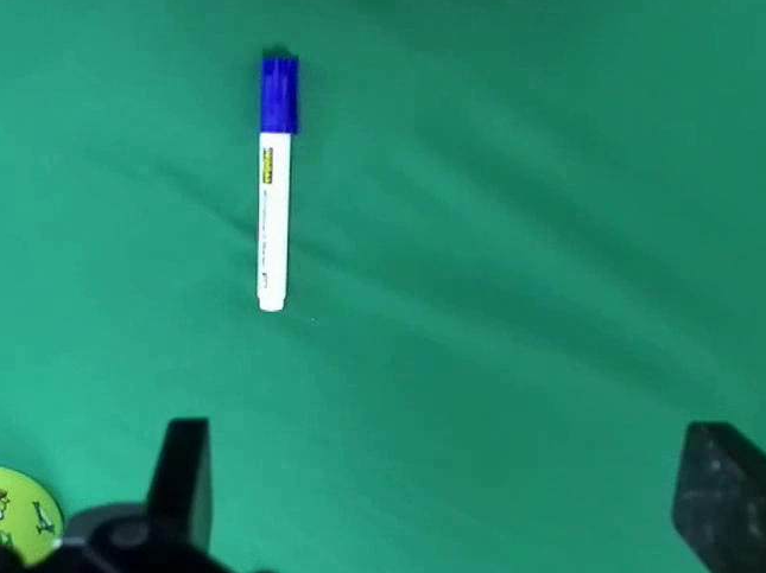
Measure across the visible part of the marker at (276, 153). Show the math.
True size ≈ 13.6 cm
Opposite edges: (272, 311), (280, 51)
Size in the image = √((280 − 272)² + (311 − 51)²) = 260 px
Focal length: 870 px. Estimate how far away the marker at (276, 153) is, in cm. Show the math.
Distance = focal length × true size ÷ size in the image = 870 × 13.6 ÷ 260 = 45.5 cm
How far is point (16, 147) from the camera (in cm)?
45.6
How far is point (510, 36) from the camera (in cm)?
44.9
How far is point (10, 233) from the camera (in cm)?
47.1
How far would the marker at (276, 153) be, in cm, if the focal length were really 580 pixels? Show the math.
Distance = focal length × true size ÷ size in the image = 580 × 13.6 ÷ 260 = 30.3 cm
